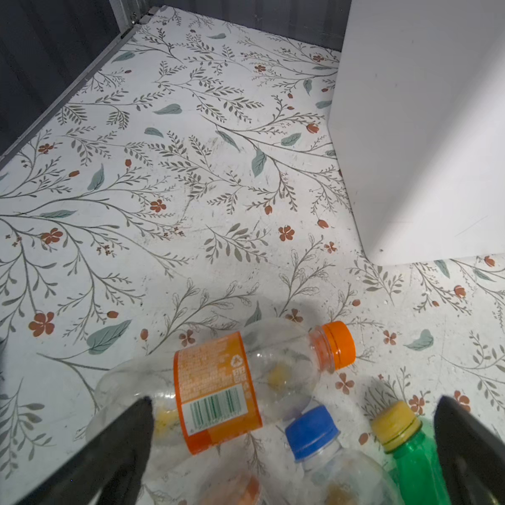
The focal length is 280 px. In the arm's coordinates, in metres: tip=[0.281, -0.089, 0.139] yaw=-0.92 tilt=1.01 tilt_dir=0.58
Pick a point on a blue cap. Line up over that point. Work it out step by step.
Blue cap: at (312, 430)
Spot straight below the gripper: (273, 424)
Offset right in the picture ≈ 0.023 m
Offset up in the picture ≈ -0.003 m
Picture right, in the arm's axes = (cos(yaw), sin(yaw)) = (cos(-0.92), sin(-0.92)) = (0.606, -0.796)
Picture up, in the arm's axes = (-sin(yaw), cos(yaw)) = (0.796, 0.606)
Move = offset right × picture right + offset up × picture up = 0.023 × (0.606, -0.796) + (-0.003) × (0.796, 0.606) = (0.012, -0.020) m
Goal = tip + move = (0.281, -0.089) + (0.012, -0.020) = (0.293, -0.109) m
Distance to move = √(0.012² + (-0.020)²) = 0.023 m
Lined up before moving (within 0.02 m)? 0.023 ≥ 0.02, so no
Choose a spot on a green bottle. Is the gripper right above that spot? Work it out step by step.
Green bottle: at (397, 426)
Spot straight below the gripper: (273, 424)
Offset right in the picture ≈ 0.083 m
Offset up in the picture ≈ -0.002 m
Picture right, in the arm's axes = (cos(yaw), sin(yaw)) = (cos(-0.92), sin(-0.92)) = (0.606, -0.796)
Picture up, in the arm's axes = (-sin(yaw), cos(yaw)) = (0.796, 0.606)
Move = offset right × picture right + offset up × picture up = 0.083 × (0.606, -0.796) + (-0.002) × (0.796, 0.606) = (0.049, -0.067) m
Goal = tip + move = (0.281, -0.089) + (0.049, -0.067) = (0.330, -0.156) m
Distance to move = √(0.049² + (-0.067)²) = 0.083 m
Lined up (within 0.02 m)? 0.083 ≥ 0.02, so no
